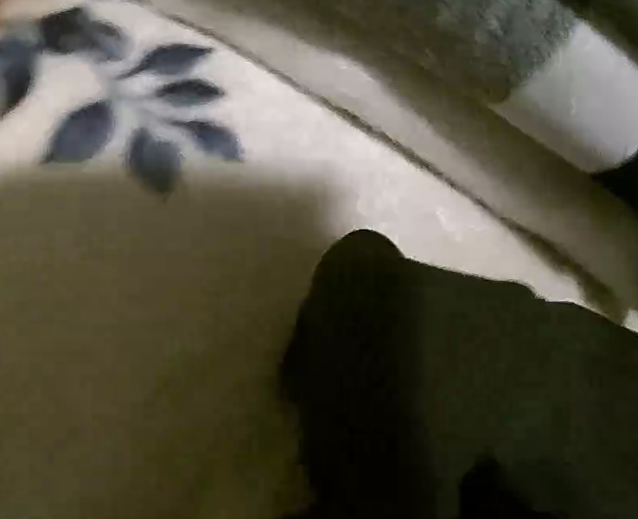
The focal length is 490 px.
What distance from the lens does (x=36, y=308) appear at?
0.105 metres

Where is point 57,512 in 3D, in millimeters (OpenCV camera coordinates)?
(-67, 56, 95)

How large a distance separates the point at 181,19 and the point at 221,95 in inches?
1.01

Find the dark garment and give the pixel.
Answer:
[514, 391]

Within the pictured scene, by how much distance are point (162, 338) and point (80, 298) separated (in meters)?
0.023

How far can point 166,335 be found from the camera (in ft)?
0.385

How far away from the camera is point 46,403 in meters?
0.101

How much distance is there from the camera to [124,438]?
0.108 m

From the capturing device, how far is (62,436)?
0.331ft

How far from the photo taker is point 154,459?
0.360 feet

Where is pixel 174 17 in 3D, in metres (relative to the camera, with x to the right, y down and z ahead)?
(-0.041, -0.066, 0.118)

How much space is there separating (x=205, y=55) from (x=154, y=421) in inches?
3.70

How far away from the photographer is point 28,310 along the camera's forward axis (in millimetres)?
104

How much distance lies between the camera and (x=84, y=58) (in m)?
0.103

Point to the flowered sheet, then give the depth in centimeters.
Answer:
(92, 296), 11.1 centimeters
